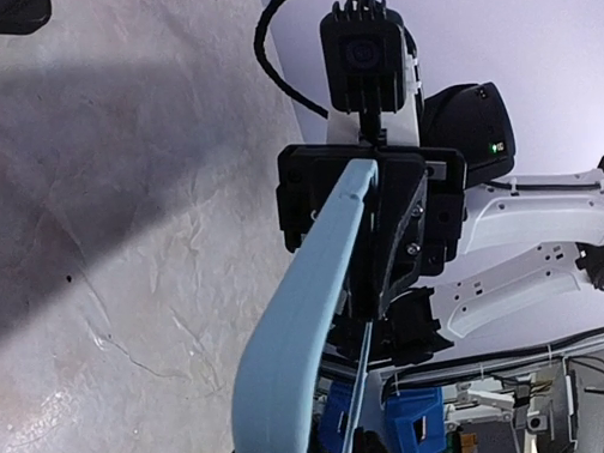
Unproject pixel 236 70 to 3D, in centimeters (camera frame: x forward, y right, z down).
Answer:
(42.3, -6.9, -16.5)

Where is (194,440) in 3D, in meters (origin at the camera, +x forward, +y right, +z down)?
(0.225, -0.064, 0.127)

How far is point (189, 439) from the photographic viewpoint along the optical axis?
0.726 feet

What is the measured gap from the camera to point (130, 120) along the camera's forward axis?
234 mm

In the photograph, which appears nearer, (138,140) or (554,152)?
(138,140)

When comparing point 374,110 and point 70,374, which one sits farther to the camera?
point 374,110

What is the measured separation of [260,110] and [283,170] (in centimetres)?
26.5

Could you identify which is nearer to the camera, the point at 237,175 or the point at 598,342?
the point at 237,175

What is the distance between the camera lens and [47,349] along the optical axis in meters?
0.147

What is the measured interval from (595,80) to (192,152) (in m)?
0.634

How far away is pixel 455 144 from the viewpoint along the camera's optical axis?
0.277 meters

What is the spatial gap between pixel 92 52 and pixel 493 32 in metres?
0.585

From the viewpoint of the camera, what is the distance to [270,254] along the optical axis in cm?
41.1

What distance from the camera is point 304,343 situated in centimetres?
6.2

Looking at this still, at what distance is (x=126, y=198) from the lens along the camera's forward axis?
22.0 cm

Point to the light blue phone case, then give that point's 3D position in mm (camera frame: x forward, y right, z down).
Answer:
[291, 370], at (58, -1, 20)

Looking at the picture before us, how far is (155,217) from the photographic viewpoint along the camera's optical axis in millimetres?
243

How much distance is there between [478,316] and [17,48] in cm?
51.8
